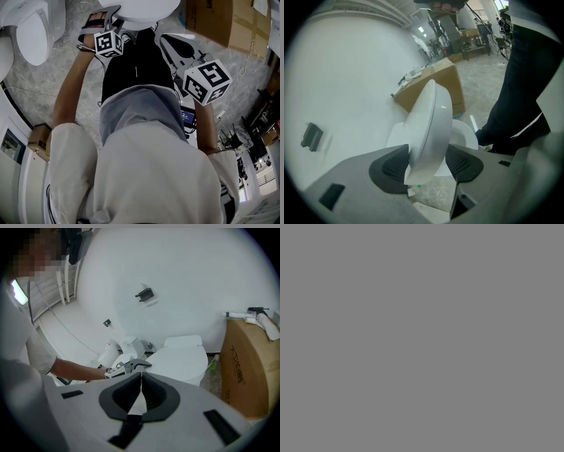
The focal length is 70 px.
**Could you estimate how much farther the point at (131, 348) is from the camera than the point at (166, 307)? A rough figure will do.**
about 14 in

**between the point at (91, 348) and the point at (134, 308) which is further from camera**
the point at (91, 348)

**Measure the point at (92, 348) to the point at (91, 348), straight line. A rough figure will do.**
about 2 in

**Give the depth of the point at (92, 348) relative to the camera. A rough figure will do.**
about 79 in

